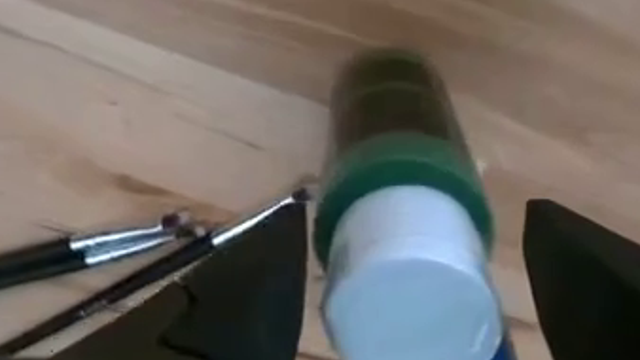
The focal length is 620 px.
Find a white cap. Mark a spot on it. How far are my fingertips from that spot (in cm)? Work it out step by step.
Where the fingertips would meet: at (429, 225), depth ≈ 10.9 cm
White cap: at (413, 319), depth ≈ 9.1 cm
Ahead = object depth - fingertip depth = 9.1 - 10.9 = -1.8 cm
Right of the fingertips ≈ -0.4 cm
Down from the fingertips ≈ 1.1 cm
Total distance = √(ahead² + right² + down²) = √((-1.8)² + (-0.4)² + 1.1²) = 2.1 cm
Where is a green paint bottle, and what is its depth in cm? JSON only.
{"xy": [404, 230], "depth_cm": 9.3}
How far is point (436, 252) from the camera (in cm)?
8.9
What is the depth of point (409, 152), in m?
0.113
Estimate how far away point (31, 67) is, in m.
0.180
